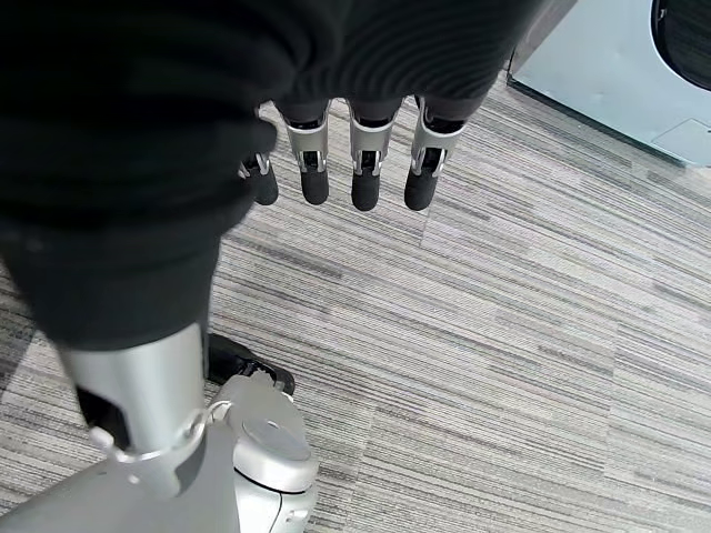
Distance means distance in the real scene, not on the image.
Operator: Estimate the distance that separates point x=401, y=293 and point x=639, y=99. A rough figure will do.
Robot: 65 centimeters
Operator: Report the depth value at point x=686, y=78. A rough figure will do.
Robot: 63 centimeters
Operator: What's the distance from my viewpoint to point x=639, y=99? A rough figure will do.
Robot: 71 centimeters
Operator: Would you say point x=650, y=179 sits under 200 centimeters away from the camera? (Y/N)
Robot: Y
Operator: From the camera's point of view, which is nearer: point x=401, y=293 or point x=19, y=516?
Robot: Point x=19, y=516
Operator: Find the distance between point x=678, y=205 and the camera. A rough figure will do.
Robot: 81 centimeters
